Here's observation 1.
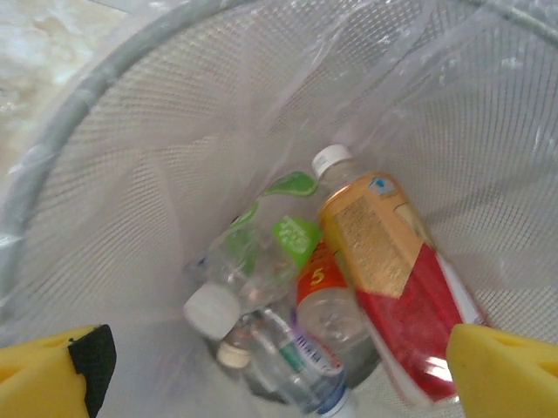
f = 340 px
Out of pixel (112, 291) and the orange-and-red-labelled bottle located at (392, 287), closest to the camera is pixel (112, 291).
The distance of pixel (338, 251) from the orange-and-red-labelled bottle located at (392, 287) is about five centimetres.
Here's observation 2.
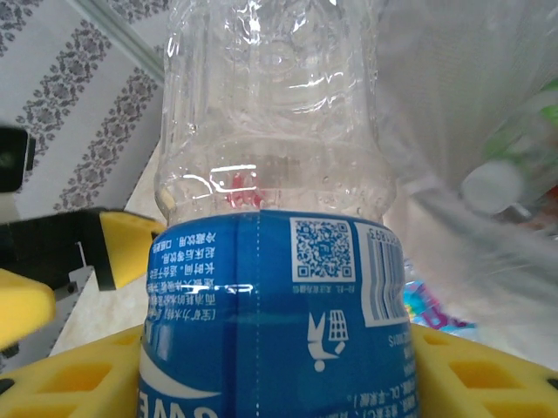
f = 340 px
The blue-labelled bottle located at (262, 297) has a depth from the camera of six centimetres.
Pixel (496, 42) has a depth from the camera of twenty-five centimetres.
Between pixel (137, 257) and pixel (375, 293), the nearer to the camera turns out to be pixel (375, 293).
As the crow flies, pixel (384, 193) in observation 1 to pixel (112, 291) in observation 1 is seventeen centimetres.
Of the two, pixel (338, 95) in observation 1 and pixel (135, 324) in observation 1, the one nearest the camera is pixel (135, 324) in observation 1.
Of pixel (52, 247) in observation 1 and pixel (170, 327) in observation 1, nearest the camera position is pixel (52, 247) in observation 1.
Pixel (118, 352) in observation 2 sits seven centimetres from the camera.
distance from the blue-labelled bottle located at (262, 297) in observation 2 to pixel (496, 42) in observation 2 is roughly twenty-eight centimetres
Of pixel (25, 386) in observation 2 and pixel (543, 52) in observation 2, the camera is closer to pixel (25, 386) in observation 2.
